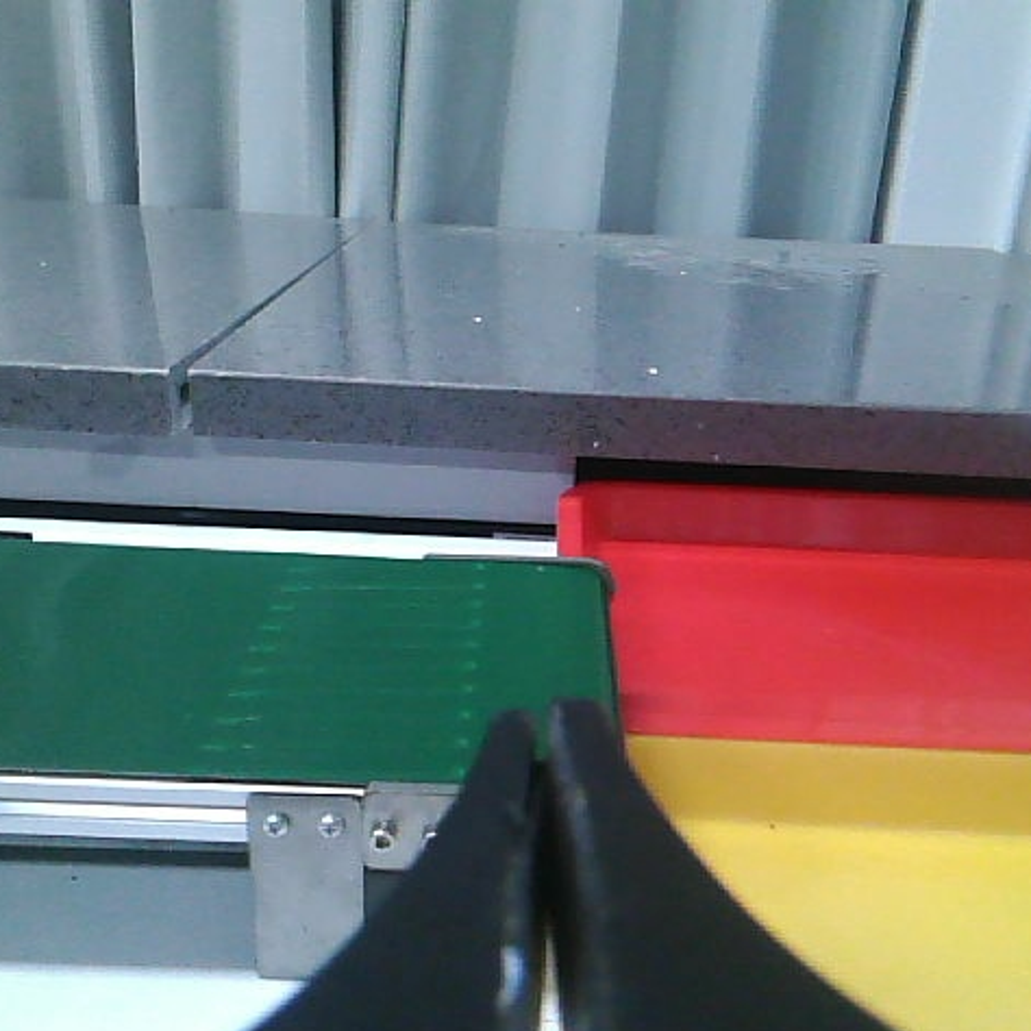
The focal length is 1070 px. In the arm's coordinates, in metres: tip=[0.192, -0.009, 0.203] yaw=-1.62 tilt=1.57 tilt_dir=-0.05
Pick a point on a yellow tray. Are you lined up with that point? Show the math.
Yellow tray: pixel (988, 897)
Going straight down, the gripper lands: below the image
Error right in the image ≈ 0.154 m
Error up in the image ≈ 0.201 m
Image right, in the arm's axes = (cos(yaw), sin(yaw)) = (cos(-1.62), sin(-1.62)) = (-0.049, -0.999)
Image up, in the arm's axes = (-sin(yaw), cos(yaw)) = (0.999, -0.049)
Move = error right · image right + error up · image up = 0.154 · (-0.049, -0.999) + 0.201 · (0.999, -0.049) = (0.193, -0.164) m
New position = tip + move = (0.192, -0.009) + (0.193, -0.164) = (0.385, -0.173) m
Length of the move = √(0.193² + (-0.164)²) = 0.253 m
Lined up (within 0.02 m)? 0.253 ≥ 0.02, so no
